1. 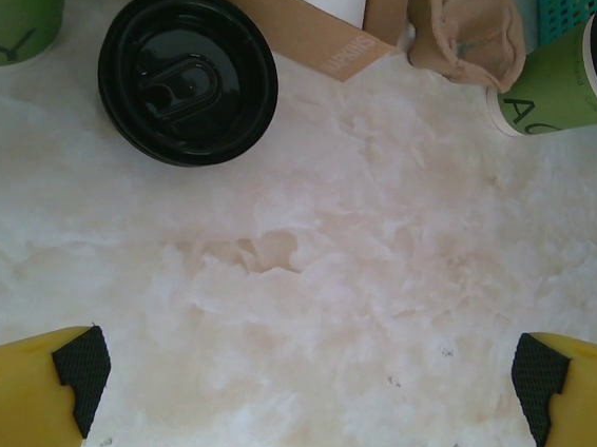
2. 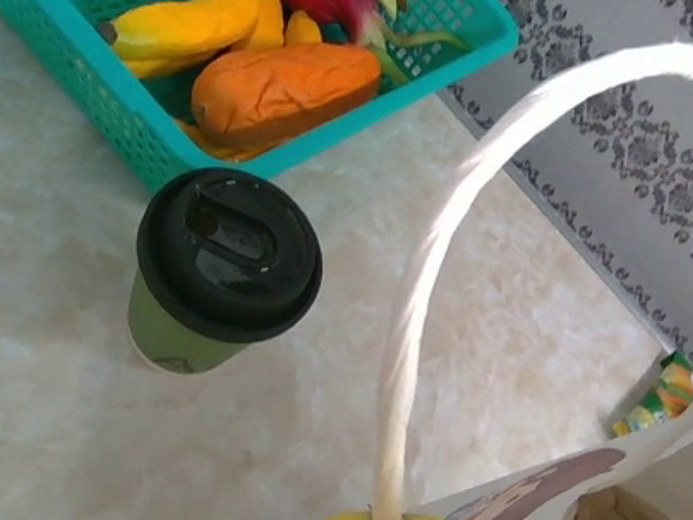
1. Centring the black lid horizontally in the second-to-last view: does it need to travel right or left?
right
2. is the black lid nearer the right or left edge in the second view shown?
left
